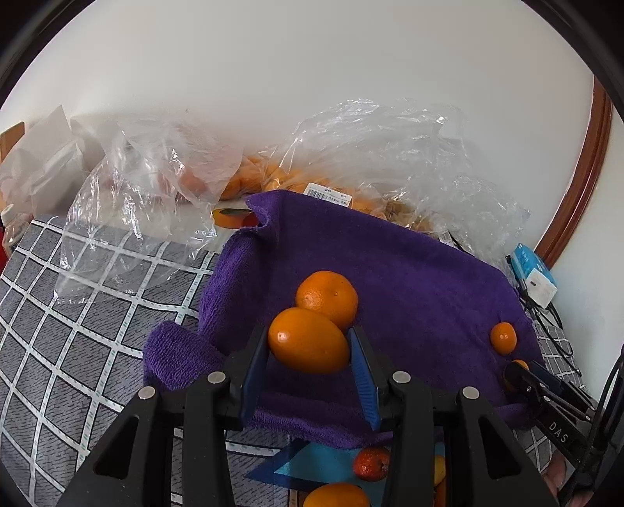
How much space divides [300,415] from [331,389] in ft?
0.146

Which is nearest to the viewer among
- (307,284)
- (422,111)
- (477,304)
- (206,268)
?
(307,284)

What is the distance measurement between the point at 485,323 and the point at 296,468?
25.0 cm

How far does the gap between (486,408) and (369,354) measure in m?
0.052

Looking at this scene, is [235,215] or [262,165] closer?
[235,215]

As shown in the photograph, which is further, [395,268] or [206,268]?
[395,268]

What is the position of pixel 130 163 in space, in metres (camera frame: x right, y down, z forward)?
(-0.183, -0.111, 0.178)

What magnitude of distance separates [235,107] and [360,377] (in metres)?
0.373

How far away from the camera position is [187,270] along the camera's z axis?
173 millimetres

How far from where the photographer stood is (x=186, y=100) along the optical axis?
270mm

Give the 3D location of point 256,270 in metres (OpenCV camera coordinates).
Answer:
(-0.036, -0.001, 0.167)

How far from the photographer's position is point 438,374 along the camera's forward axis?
0.524ft

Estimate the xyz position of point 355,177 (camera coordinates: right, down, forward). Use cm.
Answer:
(6.5, -12.7, 30.5)

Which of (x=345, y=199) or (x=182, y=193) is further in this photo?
(x=345, y=199)

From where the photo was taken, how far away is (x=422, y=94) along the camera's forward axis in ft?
0.862

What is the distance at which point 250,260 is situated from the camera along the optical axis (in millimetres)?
161

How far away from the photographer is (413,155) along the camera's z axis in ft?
0.981

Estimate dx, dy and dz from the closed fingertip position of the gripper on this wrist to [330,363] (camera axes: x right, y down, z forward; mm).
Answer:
(10, 7, -27)

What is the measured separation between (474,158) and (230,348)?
1.509ft

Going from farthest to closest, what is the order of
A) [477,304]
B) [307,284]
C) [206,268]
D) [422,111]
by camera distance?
[477,304]
[422,111]
[206,268]
[307,284]

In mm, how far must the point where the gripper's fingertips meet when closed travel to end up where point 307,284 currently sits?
35

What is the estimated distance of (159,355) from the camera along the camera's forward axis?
0.288ft

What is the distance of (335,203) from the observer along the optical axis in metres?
0.247

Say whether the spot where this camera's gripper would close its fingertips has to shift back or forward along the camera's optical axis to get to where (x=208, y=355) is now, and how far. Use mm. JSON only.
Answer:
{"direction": "back", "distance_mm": 33}

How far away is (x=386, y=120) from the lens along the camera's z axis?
25.0 cm

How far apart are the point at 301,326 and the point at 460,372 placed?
0.161m

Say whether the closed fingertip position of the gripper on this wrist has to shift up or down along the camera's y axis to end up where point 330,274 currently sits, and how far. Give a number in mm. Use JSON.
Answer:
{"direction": "up", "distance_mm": 33}
